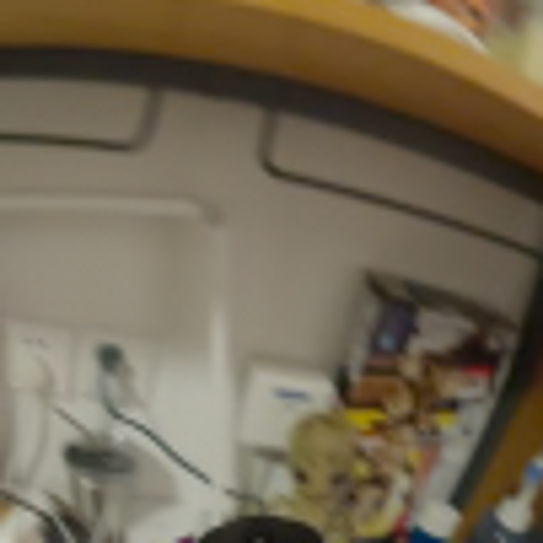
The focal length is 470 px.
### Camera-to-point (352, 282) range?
0.561 m.

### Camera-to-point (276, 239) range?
0.536 m.

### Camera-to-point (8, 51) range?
0.310 m.

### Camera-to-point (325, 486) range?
0.473 m.

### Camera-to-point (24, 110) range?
0.451 m.

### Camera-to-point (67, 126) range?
0.466 m.

